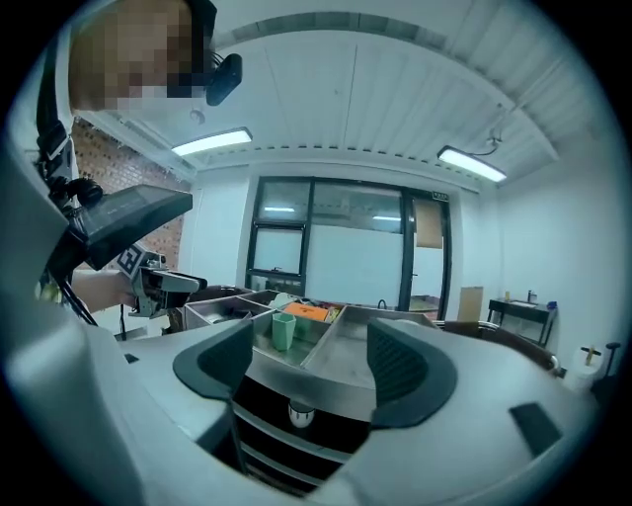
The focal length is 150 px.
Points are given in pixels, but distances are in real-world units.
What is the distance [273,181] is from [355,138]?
1.543 m

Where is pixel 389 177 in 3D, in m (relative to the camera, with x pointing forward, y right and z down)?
(2.149, 1.221, -1.157)

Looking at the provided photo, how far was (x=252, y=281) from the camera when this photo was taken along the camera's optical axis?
239.8 centimetres

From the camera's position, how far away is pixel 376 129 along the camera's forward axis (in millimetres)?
1532

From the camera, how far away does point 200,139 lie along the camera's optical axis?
3.999 feet

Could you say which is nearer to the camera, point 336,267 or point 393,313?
point 393,313

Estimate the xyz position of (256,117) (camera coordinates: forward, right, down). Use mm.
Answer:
(1426, -731, -1635)

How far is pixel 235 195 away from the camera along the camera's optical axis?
220.7cm

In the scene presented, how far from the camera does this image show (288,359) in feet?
1.105

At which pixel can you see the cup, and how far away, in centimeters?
[283,330], 37.0 centimeters

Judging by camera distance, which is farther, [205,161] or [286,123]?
[205,161]

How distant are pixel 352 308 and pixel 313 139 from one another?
7.282 ft

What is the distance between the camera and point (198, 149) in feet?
4.554

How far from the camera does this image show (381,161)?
196.9cm

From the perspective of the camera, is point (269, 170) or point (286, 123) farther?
point (269, 170)

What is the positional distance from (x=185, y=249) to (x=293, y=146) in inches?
102.40

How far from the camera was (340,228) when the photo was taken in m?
2.375

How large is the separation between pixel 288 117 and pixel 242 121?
2.049ft
